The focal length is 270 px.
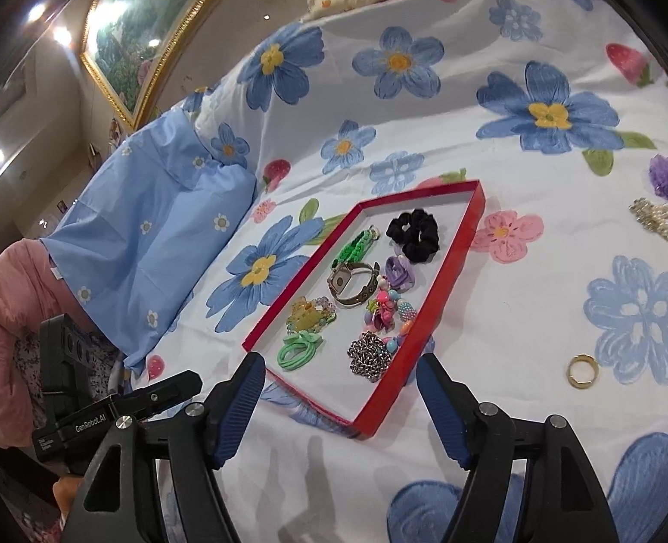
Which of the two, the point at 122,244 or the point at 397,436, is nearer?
the point at 397,436

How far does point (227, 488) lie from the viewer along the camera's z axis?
14.8 centimetres

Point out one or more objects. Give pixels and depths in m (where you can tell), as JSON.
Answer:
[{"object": "red tray", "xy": [474, 215], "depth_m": 0.248}, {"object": "pearl clip", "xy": [654, 220]}]

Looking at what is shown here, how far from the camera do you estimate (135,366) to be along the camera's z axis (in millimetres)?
489

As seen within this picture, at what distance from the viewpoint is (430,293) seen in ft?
0.633

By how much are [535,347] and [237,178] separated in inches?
31.17

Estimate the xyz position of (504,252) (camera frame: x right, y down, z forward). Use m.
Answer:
(0.158, -0.020, 0.209)

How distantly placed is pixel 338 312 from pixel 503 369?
18.6 cm

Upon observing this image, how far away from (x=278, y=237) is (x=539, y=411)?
0.509 meters

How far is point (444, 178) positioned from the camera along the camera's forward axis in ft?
1.114

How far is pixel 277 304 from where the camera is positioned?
345mm

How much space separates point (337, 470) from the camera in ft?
0.417

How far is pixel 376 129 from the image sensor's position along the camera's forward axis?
49.4cm

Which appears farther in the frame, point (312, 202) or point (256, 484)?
point (312, 202)

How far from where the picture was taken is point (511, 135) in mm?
307

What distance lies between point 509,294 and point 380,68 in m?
0.480

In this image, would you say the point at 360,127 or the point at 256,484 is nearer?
the point at 256,484

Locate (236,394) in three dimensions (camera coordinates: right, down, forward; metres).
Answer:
(-0.035, 0.044, 0.083)
